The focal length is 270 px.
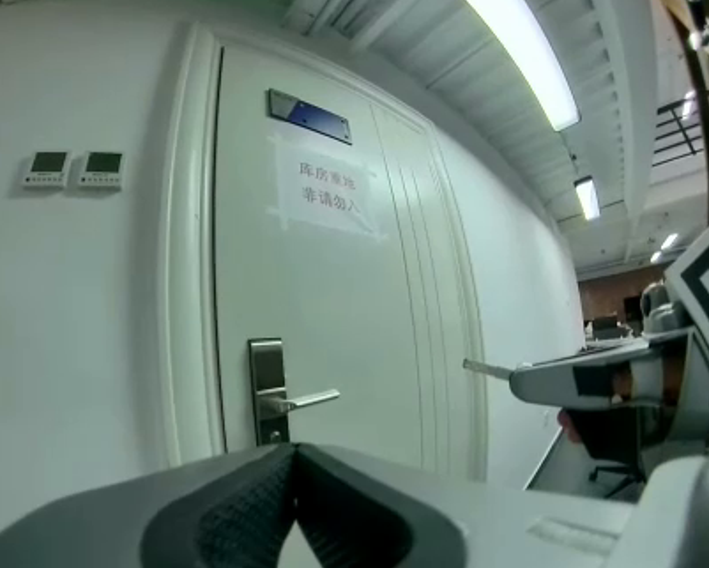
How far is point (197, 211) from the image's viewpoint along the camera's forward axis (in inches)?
17.42

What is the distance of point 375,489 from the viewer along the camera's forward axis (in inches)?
2.61

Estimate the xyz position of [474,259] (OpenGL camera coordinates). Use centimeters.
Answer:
(52.1, 11.3, -115.9)

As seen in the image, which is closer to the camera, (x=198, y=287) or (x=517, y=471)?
(x=198, y=287)

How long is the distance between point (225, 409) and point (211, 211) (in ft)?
1.252

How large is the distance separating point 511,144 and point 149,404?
8.782ft

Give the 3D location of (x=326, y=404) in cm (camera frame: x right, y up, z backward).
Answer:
(-5.4, -25.5, -52.9)

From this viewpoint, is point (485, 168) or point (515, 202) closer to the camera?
point (485, 168)

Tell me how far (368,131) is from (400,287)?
21.31 inches

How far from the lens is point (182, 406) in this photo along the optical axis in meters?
0.341

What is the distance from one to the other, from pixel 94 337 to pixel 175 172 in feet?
1.097

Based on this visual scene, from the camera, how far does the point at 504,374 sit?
194mm

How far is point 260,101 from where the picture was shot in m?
0.615

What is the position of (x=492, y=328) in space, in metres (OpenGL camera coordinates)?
(0.612, -0.180, -1.147)

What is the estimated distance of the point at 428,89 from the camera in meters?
1.452

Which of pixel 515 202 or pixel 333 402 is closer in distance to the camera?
pixel 333 402

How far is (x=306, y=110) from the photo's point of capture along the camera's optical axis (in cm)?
71.0

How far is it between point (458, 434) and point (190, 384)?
2.849 feet

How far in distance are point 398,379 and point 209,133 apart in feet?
2.476

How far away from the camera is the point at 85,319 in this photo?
0.283m

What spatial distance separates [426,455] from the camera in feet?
2.329

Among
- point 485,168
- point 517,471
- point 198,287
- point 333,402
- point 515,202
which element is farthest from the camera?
point 515,202

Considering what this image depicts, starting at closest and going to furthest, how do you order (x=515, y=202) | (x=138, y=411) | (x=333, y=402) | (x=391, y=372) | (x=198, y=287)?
1. (x=138, y=411)
2. (x=198, y=287)
3. (x=333, y=402)
4. (x=391, y=372)
5. (x=515, y=202)
